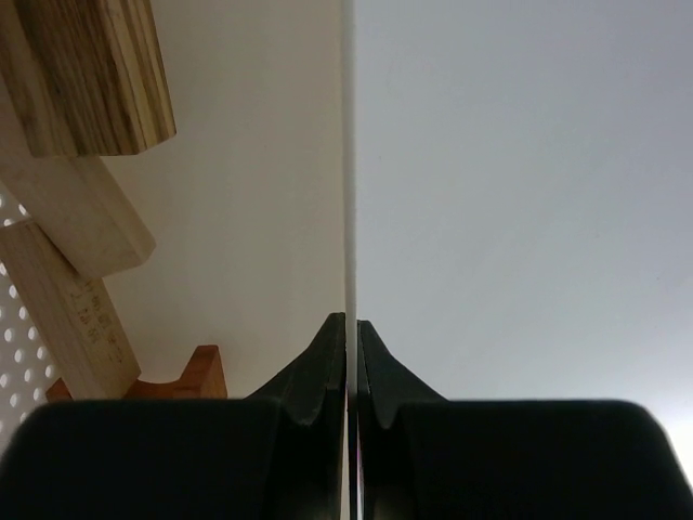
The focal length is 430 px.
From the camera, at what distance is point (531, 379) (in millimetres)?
786

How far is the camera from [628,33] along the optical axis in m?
0.478

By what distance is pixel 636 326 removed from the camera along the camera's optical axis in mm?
713

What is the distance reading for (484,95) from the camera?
52.5cm

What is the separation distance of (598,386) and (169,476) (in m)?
0.922

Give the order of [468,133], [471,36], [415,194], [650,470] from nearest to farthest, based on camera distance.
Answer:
1. [650,470]
2. [471,36]
3. [468,133]
4. [415,194]

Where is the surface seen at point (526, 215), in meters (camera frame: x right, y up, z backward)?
(0.245, 0.071, -0.604)

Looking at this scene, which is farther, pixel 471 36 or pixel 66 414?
pixel 471 36

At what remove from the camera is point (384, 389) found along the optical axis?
0.267 feet

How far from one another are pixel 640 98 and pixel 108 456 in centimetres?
64.8

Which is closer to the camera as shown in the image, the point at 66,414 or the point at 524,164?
the point at 66,414

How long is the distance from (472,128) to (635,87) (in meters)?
0.196

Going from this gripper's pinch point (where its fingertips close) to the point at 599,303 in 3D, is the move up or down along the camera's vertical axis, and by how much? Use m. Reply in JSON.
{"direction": "down", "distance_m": 0.041}

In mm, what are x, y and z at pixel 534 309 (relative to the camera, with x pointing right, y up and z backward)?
(294, -72, -694)

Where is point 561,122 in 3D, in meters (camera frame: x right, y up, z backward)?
(0.263, 0.180, -0.536)

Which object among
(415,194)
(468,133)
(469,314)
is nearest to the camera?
(468,133)

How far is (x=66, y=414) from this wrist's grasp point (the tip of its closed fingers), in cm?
11.7

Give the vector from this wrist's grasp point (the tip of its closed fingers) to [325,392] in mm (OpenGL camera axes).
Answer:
(-3, -2, 69)

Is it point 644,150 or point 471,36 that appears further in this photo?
point 644,150

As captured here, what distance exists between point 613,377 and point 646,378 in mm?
64

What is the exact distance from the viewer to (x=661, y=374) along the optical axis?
77.6 cm

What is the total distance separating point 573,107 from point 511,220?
16.3 centimetres

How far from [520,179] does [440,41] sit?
208 mm

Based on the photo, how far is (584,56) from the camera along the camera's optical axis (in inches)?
19.47

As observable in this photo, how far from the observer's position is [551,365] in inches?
30.14

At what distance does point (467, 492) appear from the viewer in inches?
1.16

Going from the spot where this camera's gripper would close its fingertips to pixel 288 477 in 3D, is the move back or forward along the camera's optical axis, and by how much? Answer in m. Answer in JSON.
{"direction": "back", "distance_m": 0.105}
